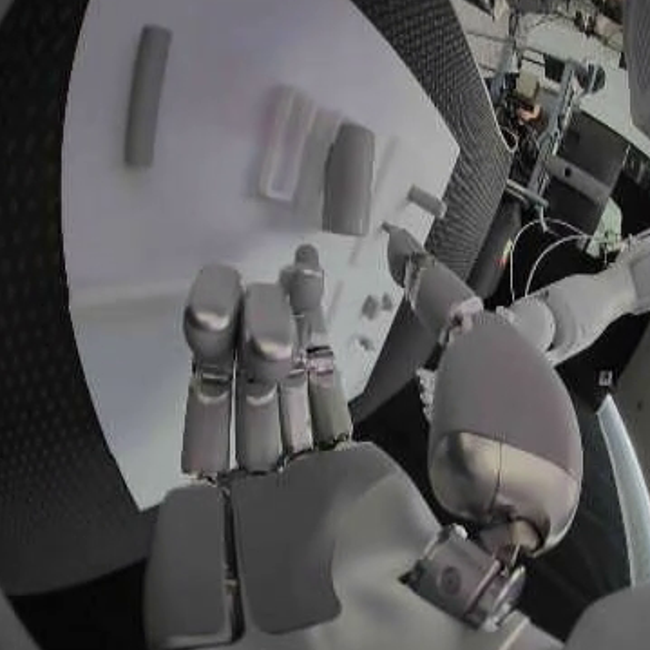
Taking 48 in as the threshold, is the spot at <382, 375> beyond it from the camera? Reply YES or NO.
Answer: NO.
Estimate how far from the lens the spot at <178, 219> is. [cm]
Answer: Approximately 12.0 cm.
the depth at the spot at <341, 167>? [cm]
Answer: Approximately 13.9 cm.
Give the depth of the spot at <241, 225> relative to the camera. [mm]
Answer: Approximately 148 mm.
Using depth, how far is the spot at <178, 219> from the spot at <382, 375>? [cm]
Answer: Approximately 45.3 cm.
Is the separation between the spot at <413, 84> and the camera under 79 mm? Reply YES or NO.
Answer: NO.
